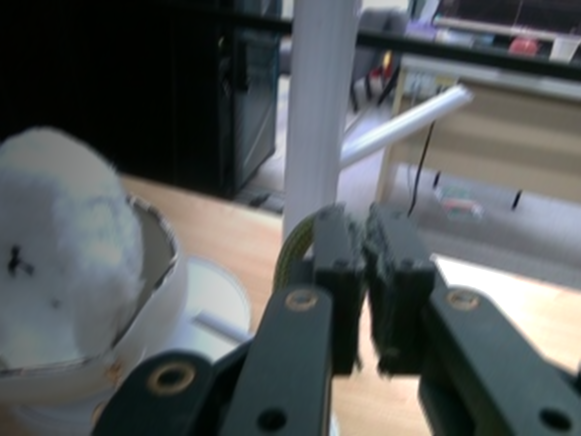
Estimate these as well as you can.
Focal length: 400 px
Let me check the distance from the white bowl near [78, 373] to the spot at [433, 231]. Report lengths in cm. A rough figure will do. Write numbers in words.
One hundred sixty-six centimetres.

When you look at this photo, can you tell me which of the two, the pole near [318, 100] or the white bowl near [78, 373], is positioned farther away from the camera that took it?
The white bowl.

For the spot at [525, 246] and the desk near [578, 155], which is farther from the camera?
The spot at [525, 246].

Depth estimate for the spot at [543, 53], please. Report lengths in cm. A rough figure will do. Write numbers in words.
One hundred twenty centimetres.

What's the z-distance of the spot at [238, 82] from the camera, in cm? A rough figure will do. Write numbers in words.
One hundred forty-eight centimetres.

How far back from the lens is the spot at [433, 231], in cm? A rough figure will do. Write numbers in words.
One hundred sixty-nine centimetres.

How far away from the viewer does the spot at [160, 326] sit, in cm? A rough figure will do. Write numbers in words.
Twenty-four centimetres.

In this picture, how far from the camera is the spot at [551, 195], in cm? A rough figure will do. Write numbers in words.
One hundred thirty-two centimetres.

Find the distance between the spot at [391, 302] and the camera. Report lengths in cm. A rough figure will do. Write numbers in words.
Eight centimetres.

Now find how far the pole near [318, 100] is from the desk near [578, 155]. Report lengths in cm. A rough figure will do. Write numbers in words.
One hundred forty-seven centimetres.

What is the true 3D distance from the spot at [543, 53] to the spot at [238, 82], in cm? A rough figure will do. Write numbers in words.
One hundred five centimetres.

